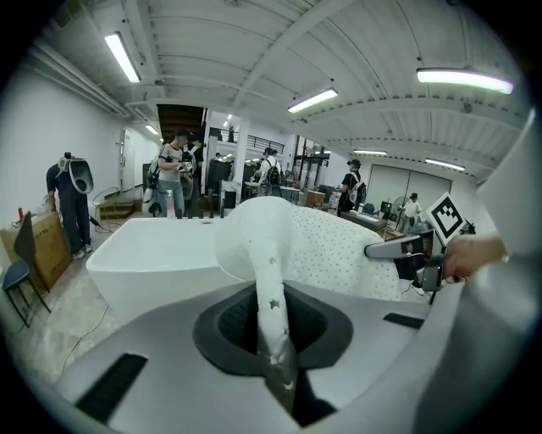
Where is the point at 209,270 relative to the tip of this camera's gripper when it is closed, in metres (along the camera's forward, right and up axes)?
(0.455, -0.295, -0.209)

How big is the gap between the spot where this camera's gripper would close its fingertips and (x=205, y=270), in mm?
582

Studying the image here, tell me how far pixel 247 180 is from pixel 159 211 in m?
2.452

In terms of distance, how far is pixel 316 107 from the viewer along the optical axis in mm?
2367

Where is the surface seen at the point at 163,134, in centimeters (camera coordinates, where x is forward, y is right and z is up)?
(280.1, -316.5, 251.9)

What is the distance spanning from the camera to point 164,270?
1.522 feet

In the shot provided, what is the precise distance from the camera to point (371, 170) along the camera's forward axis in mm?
4394

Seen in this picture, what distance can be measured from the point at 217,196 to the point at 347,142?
4.763m

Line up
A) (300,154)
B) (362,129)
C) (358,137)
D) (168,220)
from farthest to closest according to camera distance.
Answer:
(300,154)
(358,137)
(362,129)
(168,220)

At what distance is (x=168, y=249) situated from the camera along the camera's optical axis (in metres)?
0.620

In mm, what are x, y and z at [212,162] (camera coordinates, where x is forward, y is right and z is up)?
(3053, -1483, 1454)

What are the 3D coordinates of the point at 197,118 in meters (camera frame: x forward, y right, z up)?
(2.828, -2.022, 2.843)

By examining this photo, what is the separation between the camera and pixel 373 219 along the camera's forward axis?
1361 mm

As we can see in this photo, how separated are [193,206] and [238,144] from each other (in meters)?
1.910

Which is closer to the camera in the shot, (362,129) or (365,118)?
(365,118)

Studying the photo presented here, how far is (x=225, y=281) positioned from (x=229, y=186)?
99.44 inches

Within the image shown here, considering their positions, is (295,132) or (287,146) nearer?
(295,132)

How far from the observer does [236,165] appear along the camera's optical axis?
3.099 meters

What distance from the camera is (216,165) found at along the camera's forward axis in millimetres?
3106

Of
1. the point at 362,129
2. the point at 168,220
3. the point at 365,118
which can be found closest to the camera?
the point at 168,220

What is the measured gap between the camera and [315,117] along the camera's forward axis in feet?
9.046

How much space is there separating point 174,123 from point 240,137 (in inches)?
80.26

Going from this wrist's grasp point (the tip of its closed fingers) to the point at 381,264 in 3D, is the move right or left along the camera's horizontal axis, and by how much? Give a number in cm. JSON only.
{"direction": "right", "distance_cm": 18.9}

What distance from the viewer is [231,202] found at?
2958mm

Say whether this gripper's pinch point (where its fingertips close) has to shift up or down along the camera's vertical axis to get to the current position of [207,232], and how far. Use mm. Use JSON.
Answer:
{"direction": "down", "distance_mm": 63}

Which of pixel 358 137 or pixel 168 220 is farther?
pixel 358 137

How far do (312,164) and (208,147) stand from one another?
441.2cm
